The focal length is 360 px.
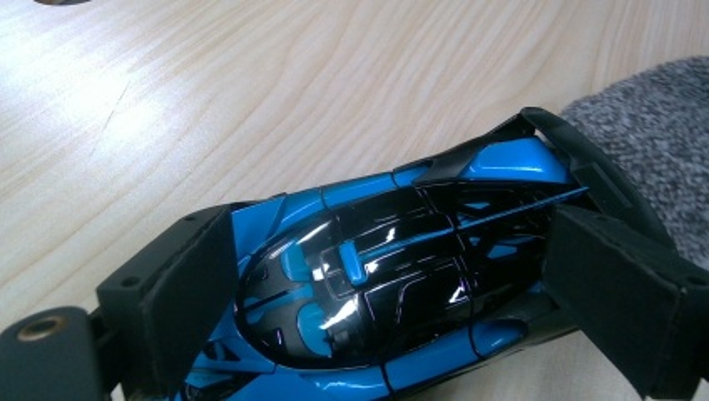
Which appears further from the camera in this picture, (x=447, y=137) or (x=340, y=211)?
(x=447, y=137)

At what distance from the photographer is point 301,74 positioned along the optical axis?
0.18m

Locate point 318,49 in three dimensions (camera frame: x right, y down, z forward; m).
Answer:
(-0.019, -0.081, 0.193)

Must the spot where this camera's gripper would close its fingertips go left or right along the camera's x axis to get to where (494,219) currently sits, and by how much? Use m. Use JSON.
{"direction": "right", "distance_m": 0.026}

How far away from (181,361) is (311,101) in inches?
5.18

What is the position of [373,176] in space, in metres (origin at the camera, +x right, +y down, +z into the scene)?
(0.005, -0.007, 0.105)

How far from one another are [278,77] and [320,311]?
0.439 ft

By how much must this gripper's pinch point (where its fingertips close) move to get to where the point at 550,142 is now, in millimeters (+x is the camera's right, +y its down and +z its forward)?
(55, -27, 5)

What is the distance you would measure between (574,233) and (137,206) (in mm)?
143

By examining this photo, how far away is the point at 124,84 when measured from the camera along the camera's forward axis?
174 mm

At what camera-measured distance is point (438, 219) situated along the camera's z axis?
0.296ft

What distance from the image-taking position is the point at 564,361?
0.11 metres

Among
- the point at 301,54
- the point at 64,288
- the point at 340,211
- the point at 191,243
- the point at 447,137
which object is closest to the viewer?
the point at 191,243

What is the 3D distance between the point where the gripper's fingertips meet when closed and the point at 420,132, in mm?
66

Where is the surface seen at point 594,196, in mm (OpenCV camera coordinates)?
(66, -1, 99)

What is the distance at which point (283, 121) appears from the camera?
164 mm

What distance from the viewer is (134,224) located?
13.4cm

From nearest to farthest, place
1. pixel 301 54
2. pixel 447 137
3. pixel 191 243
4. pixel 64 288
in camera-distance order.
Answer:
1. pixel 191 243
2. pixel 64 288
3. pixel 447 137
4. pixel 301 54

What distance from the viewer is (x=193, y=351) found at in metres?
0.07

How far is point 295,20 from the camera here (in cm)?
20.6

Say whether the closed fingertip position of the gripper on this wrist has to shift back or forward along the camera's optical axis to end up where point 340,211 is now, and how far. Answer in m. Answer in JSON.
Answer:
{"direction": "back", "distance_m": 0.020}

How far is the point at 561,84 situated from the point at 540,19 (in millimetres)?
59

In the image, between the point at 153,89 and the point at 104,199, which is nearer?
the point at 104,199

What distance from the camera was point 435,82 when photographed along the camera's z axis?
182 millimetres

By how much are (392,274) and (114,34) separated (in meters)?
0.21
